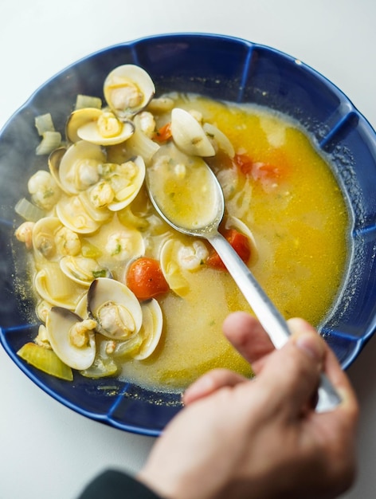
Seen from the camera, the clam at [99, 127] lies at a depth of 51.6 centimeters.
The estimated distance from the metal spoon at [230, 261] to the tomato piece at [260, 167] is 7.9 centimeters.
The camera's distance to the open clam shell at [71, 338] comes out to 47.7 centimeters.
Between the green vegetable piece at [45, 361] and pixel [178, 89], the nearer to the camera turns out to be the green vegetable piece at [45, 361].
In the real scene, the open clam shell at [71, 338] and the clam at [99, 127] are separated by 13.2 centimeters, point to point.
